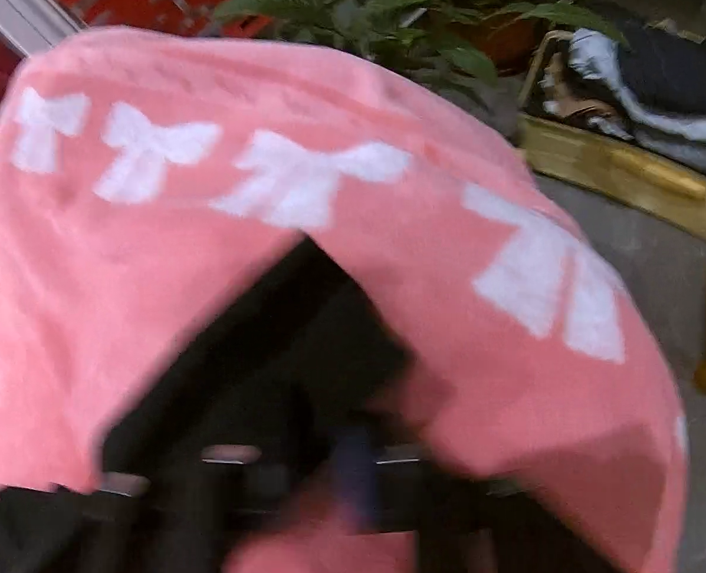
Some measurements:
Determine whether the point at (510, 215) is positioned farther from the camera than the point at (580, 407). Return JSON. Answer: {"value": true}
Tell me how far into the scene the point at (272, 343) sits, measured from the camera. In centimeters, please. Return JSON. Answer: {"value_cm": 11.1}
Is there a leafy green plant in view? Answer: Yes, at the top.
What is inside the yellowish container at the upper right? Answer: Some dark and white items that look like crumpled cloth are in the yellowish container.
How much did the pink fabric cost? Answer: The photo can't show what the pink fabric cost.
